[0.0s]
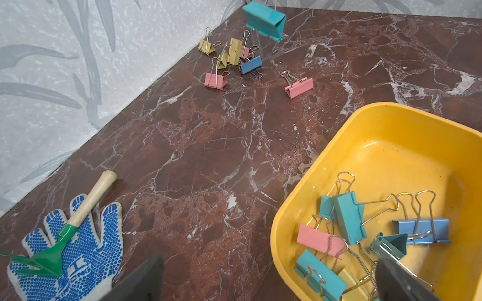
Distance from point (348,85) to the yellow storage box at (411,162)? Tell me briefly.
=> Roughly 180 mm in a straight line.
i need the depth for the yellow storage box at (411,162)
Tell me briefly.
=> 273 mm.
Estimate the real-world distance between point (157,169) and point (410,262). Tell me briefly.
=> Roughly 384 mm.
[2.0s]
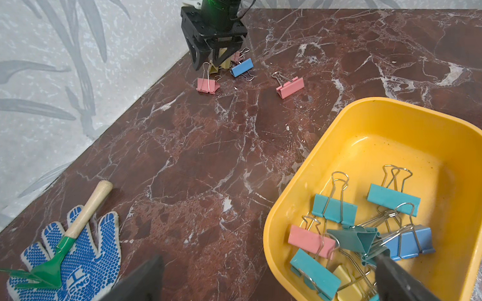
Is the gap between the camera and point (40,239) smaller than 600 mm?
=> Yes.
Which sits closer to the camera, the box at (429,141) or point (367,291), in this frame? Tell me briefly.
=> Point (367,291) is closer to the camera.
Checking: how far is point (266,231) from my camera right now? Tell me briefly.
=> It's about 218 mm away.
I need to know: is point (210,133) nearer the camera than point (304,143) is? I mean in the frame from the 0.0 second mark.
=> No.
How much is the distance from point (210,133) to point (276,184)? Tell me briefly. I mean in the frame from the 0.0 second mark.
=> Approximately 166 mm.
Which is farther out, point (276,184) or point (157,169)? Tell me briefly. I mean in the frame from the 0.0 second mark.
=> The farther one is point (157,169).
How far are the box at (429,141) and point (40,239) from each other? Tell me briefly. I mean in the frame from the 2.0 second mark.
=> Somewhere around 602 mm.
